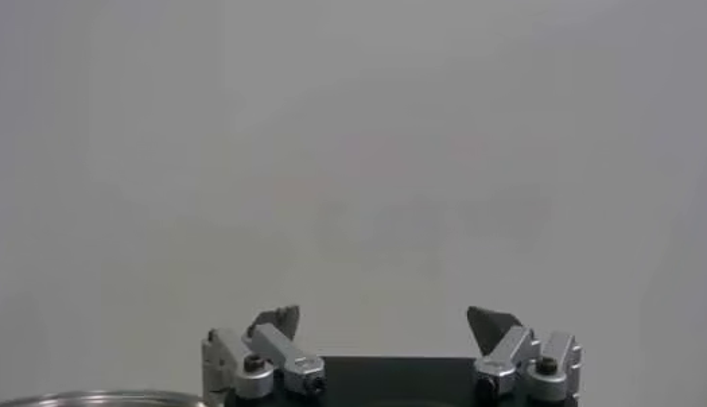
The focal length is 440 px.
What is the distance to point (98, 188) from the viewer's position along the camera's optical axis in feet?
2.492

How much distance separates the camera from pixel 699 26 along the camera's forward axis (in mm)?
542

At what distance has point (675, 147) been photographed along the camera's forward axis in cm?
54.8

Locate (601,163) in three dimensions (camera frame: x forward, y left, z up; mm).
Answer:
(564, -323, 52)

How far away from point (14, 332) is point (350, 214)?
2.053 feet

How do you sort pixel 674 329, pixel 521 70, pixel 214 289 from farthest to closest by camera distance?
pixel 214 289 > pixel 521 70 > pixel 674 329

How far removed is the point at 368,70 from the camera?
2.140 ft

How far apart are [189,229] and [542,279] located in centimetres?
52.3

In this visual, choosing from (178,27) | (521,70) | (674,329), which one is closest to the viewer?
(674,329)

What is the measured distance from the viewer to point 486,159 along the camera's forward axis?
597 mm

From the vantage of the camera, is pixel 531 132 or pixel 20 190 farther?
pixel 20 190

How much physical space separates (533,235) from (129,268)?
61.9 cm

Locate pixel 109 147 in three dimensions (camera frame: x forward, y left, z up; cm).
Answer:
(76.7, 41.9, 9.6)

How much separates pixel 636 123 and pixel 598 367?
0.313 meters

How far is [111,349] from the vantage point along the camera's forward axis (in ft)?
2.304

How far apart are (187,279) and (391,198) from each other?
34.0cm

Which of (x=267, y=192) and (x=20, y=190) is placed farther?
(x=20, y=190)

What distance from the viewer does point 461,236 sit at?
592mm

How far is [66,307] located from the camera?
739 mm

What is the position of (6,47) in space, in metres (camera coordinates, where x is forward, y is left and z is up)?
(0.849, 0.657, 0.293)

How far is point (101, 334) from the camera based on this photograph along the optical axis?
2.335ft

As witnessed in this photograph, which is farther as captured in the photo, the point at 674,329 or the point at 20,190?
the point at 20,190

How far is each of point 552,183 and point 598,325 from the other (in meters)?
0.186
